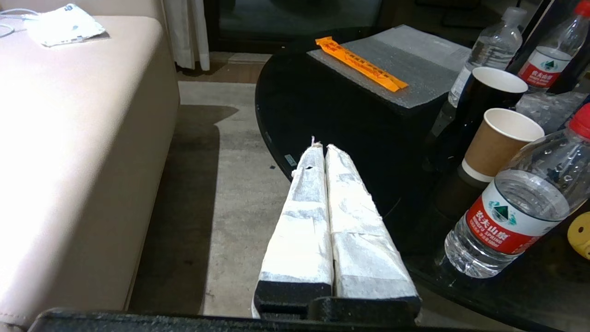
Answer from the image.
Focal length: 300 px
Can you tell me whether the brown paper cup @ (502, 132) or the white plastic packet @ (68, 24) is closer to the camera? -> the brown paper cup
